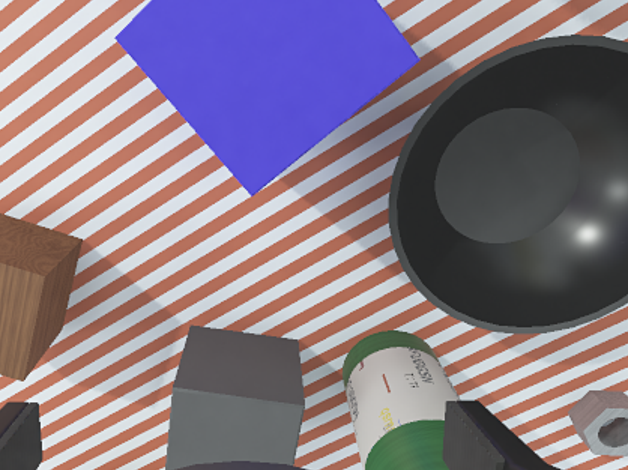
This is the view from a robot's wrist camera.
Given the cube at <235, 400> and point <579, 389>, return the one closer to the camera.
The closer one is the cube at <235, 400>.
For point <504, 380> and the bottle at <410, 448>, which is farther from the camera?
Point <504, 380>, it's more distant.
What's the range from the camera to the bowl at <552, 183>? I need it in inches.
Roughly 9.2 in from the viewpoint.
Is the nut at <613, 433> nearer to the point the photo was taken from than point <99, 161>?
No
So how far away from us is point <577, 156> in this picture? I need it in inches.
Somewhere near 9.1 in.
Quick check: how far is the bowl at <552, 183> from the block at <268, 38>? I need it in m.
Close to 0.141 m.
